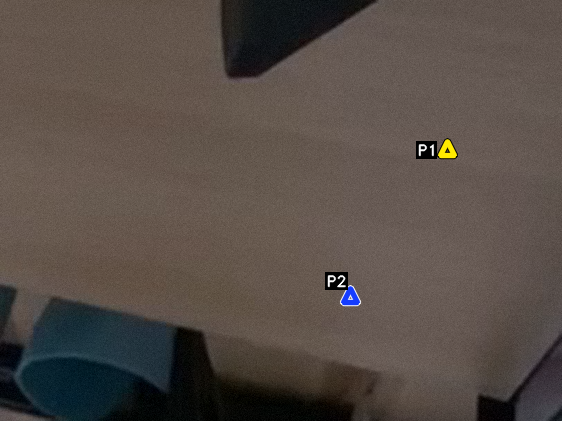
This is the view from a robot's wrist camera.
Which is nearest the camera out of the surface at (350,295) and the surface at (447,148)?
The surface at (447,148)

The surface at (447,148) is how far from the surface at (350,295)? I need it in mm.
Approx. 61 millimetres

